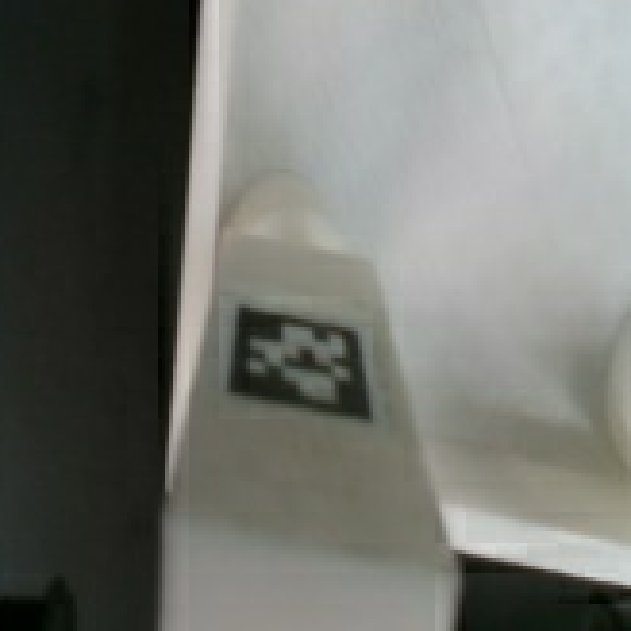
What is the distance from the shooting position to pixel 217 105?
0.415 ft

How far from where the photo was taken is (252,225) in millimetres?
152

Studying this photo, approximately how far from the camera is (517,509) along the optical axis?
0.538ft

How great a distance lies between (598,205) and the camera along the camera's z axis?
17.6 cm

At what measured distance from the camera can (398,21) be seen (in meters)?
0.16

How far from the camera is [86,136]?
15.0cm

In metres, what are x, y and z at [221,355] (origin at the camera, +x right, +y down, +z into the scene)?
(-0.013, 0.003, 0.085)

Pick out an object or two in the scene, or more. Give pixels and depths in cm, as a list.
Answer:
- tagged leg [305,475]: 6.8 cm

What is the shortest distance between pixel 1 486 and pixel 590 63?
0.17 metres

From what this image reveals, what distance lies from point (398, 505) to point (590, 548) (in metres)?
0.12

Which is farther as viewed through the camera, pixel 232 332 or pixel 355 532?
pixel 232 332

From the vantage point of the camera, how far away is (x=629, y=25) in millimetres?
168

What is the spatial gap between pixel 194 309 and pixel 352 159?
0.05m

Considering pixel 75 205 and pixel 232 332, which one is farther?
pixel 75 205

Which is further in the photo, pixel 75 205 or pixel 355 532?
pixel 75 205

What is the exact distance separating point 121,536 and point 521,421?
0.386ft

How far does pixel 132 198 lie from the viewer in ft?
0.51

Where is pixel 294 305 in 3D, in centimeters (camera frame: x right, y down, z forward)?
(-0.3, -0.1, 10.0)
